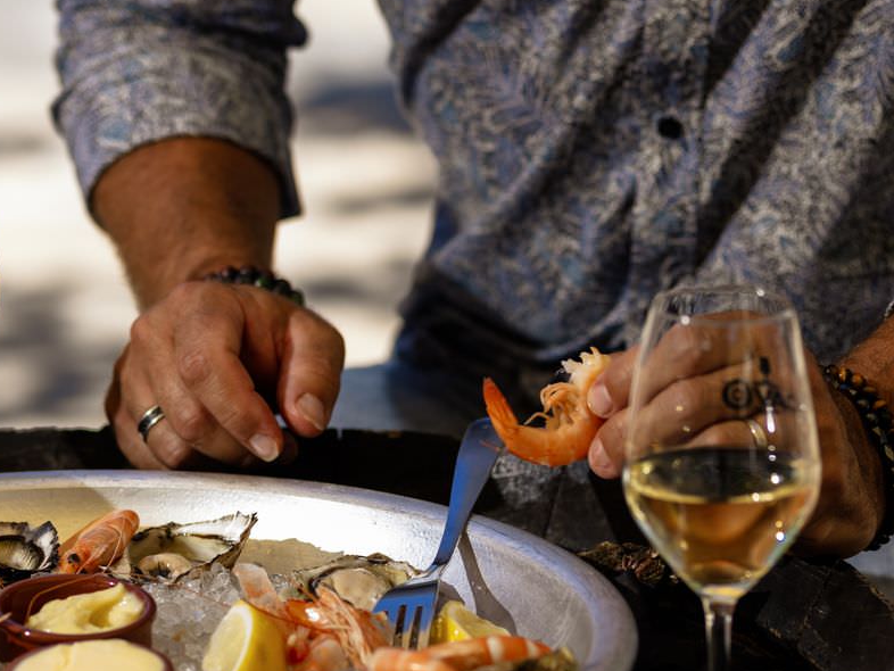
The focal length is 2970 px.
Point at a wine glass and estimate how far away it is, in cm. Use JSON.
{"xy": [719, 496], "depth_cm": 106.4}
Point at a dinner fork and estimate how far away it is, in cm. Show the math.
Pixel: (461, 496)
Opposite edges: (396, 644), (491, 422)
Size in pixels = sqrt((491 - 396)**2 + (644 - 422)**2) = 241 px
Actual size ~ 9.9 cm
Distance from the camera = focal length * actual size / size in pixels = 2970 * 9.9 / 241 = 122.0 cm
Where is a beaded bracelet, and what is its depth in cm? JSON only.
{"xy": [887, 448], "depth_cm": 130.1}
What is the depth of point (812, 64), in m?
1.755
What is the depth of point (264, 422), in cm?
138.5
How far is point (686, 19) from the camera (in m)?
1.758
